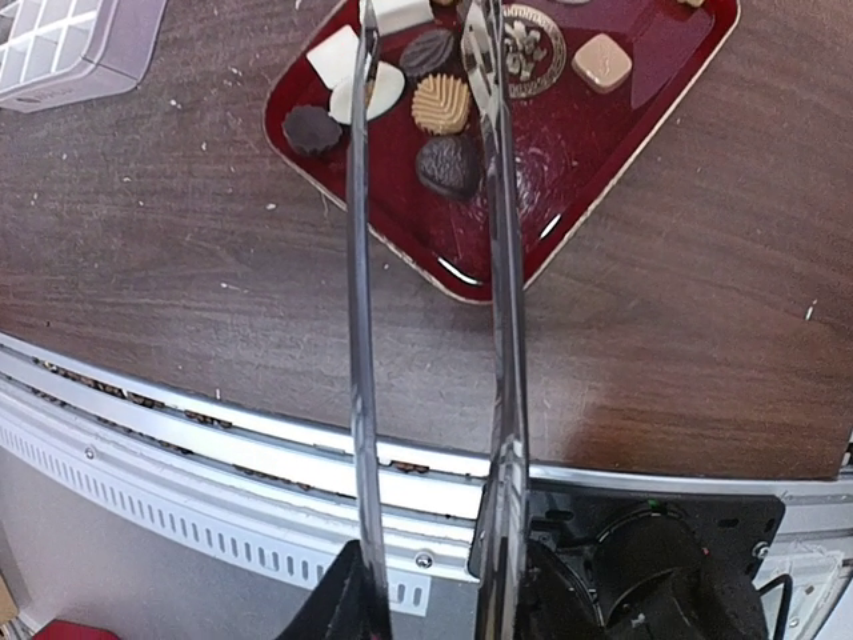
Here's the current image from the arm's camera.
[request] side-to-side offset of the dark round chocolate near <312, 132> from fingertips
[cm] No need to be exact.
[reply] left 6 cm
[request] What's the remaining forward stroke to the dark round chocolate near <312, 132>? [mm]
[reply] 160 mm
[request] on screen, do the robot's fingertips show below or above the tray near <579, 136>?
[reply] below
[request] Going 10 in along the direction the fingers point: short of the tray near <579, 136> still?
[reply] no
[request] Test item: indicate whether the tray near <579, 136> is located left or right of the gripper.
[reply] right
